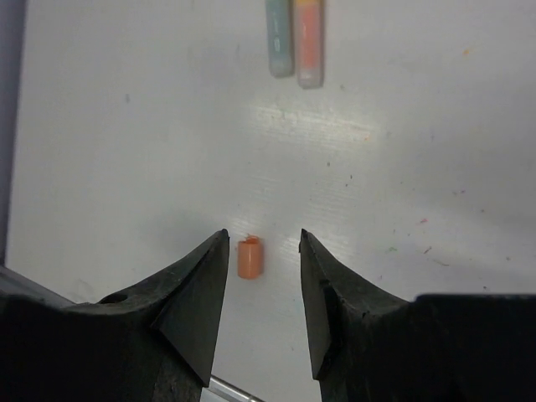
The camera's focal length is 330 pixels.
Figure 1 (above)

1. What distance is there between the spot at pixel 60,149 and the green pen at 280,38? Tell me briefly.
Best guess: 37.0 centimetres.
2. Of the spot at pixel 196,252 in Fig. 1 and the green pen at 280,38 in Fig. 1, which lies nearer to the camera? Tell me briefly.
Going with the spot at pixel 196,252 in Fig. 1.
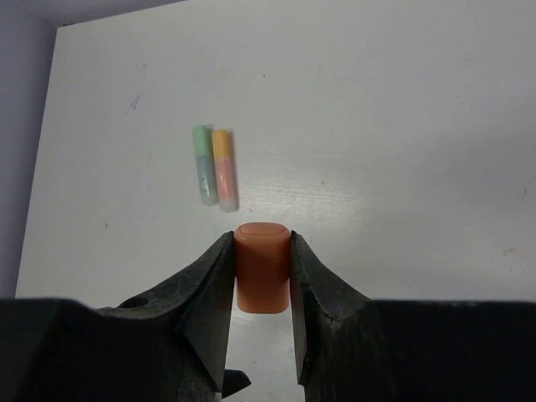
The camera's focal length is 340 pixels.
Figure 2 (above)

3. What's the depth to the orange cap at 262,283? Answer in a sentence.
The camera is 14.1 centimetres from the orange cap at 262,283.
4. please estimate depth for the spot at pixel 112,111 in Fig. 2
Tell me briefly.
Roughly 60.1 centimetres.
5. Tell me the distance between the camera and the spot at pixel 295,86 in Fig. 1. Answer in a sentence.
It's roughly 34.1 centimetres from the lens.
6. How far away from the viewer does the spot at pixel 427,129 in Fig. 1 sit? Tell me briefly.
Close to 29.7 centimetres.
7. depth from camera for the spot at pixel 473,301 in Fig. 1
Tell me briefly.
3.4 centimetres.
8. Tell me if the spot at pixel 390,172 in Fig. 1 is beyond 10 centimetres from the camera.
Yes
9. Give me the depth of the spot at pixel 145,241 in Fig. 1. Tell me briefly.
Approximately 43.2 centimetres.
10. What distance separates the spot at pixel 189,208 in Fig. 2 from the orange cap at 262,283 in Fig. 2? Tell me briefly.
Just about 38.7 centimetres.
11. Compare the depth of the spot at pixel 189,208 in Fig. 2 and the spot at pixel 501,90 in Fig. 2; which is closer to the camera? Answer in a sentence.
It looks like the spot at pixel 501,90 in Fig. 2 is nearer.
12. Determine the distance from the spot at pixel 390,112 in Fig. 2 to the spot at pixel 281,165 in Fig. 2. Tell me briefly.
roughly 15.2 centimetres
